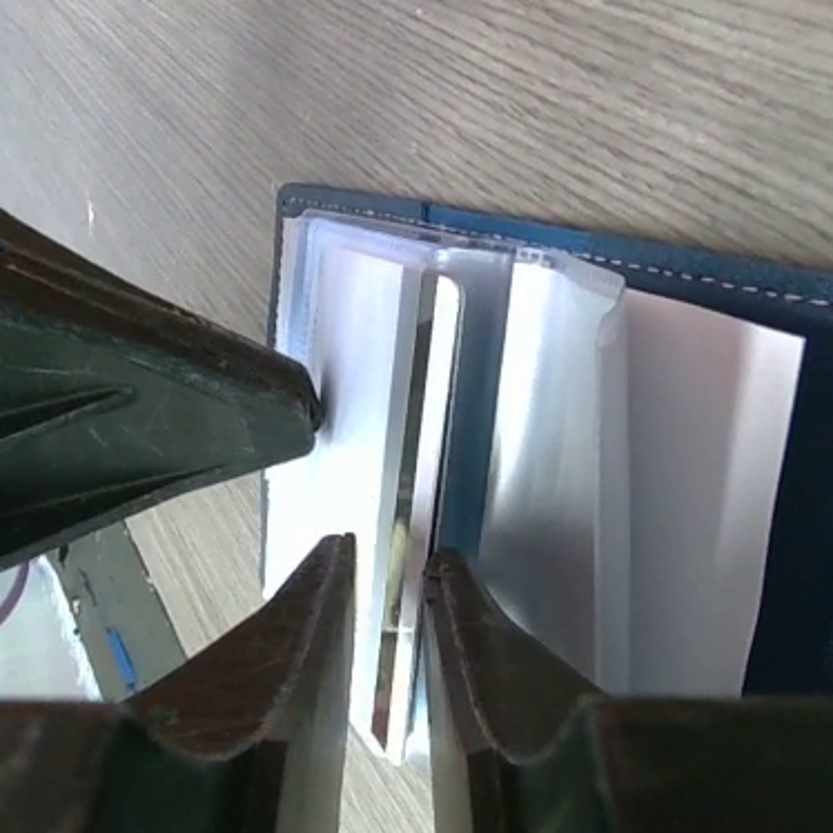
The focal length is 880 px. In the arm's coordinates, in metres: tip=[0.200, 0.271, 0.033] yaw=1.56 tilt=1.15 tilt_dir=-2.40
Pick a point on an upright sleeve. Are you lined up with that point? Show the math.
Upright sleeve: pixel (422, 397)
Where the gripper would land if lowered vertically: (474, 544)
Offset right in the picture ≈ 0.005 m, after correcting for the viewing angle (in raw pixels, the point is left of the landing spot)
Offset up in the picture ≈ 0.028 m
Picture right, in the arm's axes = (cos(yaw), sin(yaw)) = (cos(1.56), sin(1.56)) = (0.011, 1.000)
Picture up, in the arm's axes = (-sin(yaw), cos(yaw)) = (-1.000, 0.011)
Move = offset right · picture right + offset up · picture up = 0.005 · (0.011, 1.000) + 0.028 · (-1.000, 0.011) = (-0.028, 0.005) m
New position = tip + move = (0.200, 0.271) + (-0.028, 0.005) = (0.172, 0.276) m
Distance to move = √((-0.028)² + 0.005²) = 0.028 m
Lined up (within 0.02 m)? 0.028 ≥ 0.02, so no
